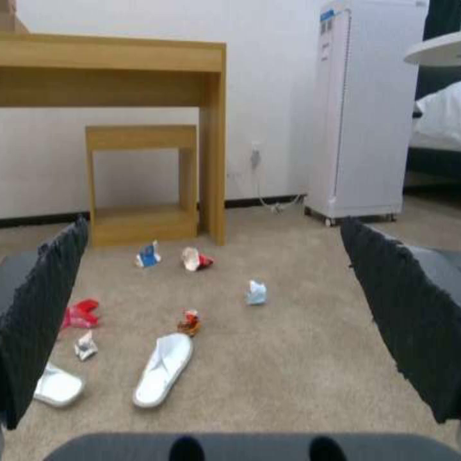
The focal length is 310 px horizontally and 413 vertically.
Roughly how long would you say the slipper is, in cm? about 23.0 centimeters
Set the gripper width for the slipper: how wide is it, in cm? about 9.2 centimeters
What depth would a depth sensor at the camera report for the slipper, in cm? about 81.9 centimeters
